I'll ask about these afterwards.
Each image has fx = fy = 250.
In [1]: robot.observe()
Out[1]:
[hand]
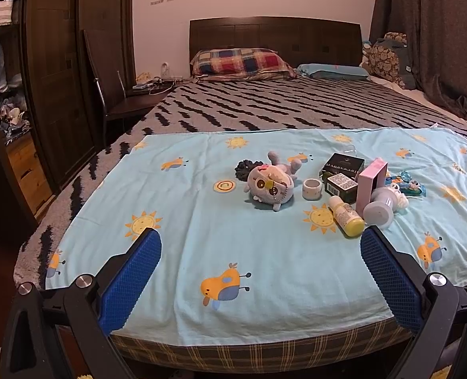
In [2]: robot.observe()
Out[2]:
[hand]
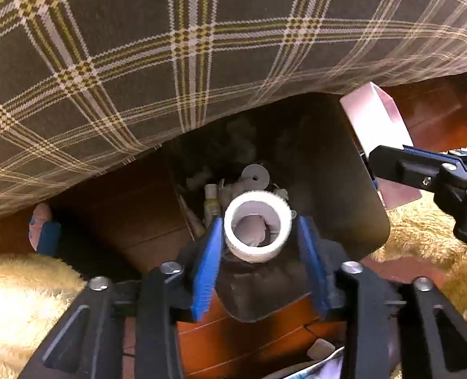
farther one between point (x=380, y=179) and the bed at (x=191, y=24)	Point (x=380, y=179).
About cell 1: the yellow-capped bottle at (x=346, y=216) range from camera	32.2 cm.
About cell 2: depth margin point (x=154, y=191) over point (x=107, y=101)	32.9 cm.
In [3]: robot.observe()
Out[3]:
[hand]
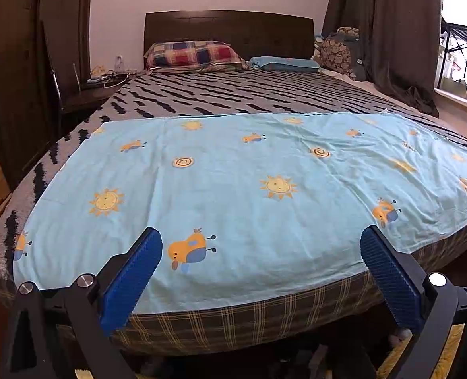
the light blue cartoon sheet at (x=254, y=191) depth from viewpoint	39.0 cm.
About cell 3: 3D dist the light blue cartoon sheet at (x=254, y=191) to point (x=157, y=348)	28.7 cm.
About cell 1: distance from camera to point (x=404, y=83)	130.2 cm.
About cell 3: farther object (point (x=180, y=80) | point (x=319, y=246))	Point (x=180, y=80).
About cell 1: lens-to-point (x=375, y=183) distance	32.8 cm.
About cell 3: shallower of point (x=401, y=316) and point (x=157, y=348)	Point (x=401, y=316).
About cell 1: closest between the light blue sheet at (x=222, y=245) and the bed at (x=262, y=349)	The bed.
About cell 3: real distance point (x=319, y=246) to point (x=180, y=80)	131.7 cm.
